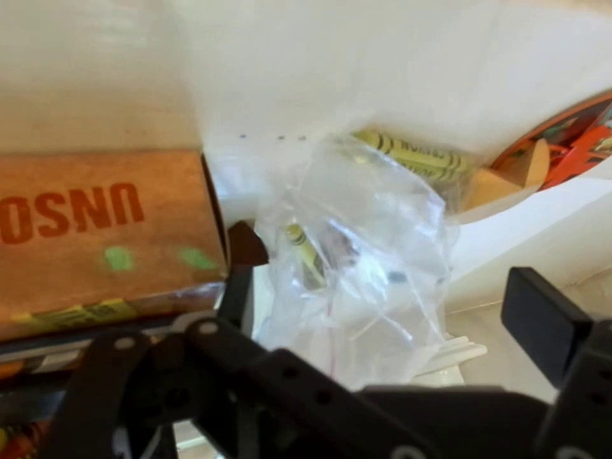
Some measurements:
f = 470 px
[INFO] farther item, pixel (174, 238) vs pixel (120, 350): pixel (174, 238)
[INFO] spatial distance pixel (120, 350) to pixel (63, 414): 2 cm
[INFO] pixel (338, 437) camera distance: 7 cm
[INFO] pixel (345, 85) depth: 16 cm
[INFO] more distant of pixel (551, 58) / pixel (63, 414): pixel (551, 58)
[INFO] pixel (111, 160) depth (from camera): 15 cm
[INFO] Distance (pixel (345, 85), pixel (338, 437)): 12 cm
